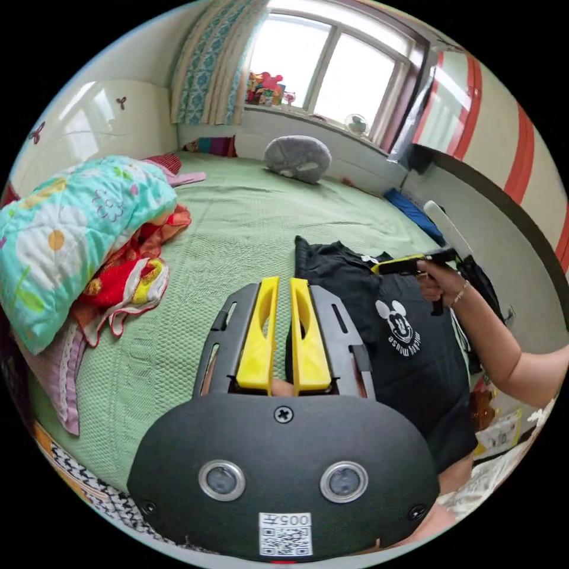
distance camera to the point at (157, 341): 21.3cm
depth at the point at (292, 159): 88.6cm
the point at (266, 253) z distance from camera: 40.1cm
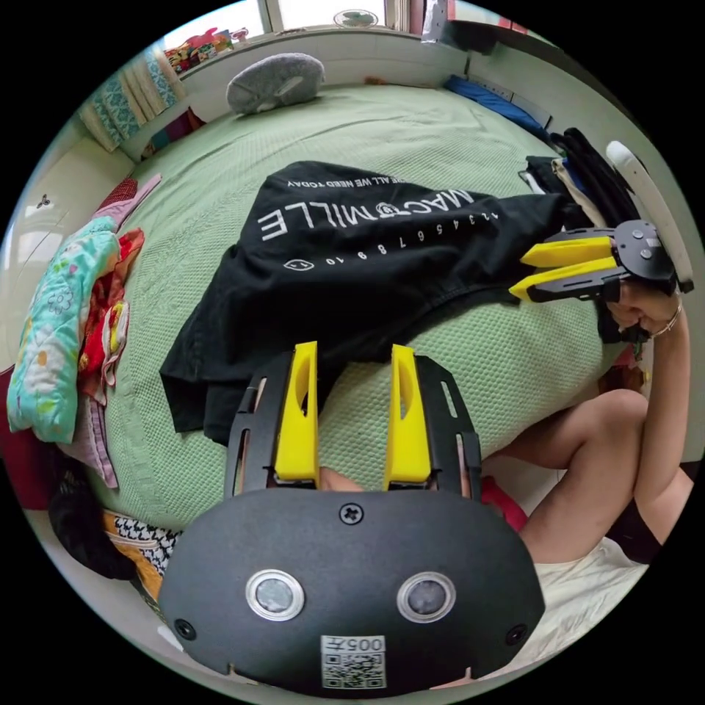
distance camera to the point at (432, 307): 24.4cm
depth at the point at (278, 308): 18.8cm
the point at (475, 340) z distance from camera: 23.6cm
